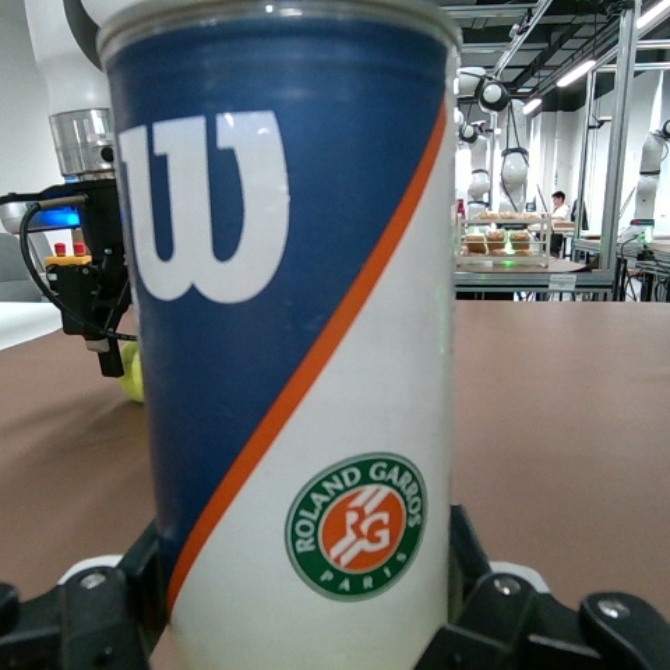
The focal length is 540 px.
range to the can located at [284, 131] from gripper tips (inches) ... 5
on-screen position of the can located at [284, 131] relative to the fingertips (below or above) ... above
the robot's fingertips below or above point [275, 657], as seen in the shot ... above
